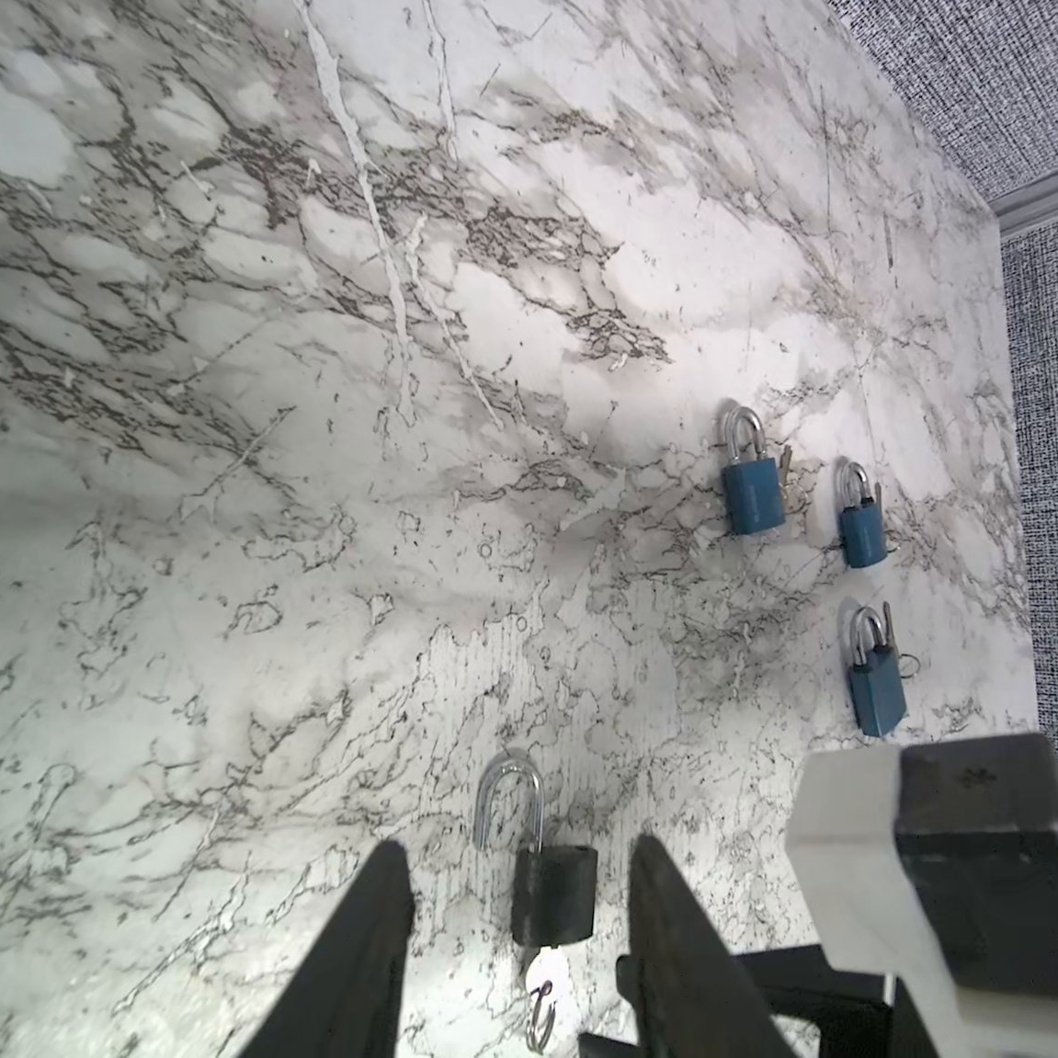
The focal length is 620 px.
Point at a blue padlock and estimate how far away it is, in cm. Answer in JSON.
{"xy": [749, 477], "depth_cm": 31.9}
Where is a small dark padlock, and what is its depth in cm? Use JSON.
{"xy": [553, 871], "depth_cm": 22.3}
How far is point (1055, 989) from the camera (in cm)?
10.1
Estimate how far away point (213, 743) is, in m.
0.171
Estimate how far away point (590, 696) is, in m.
0.256
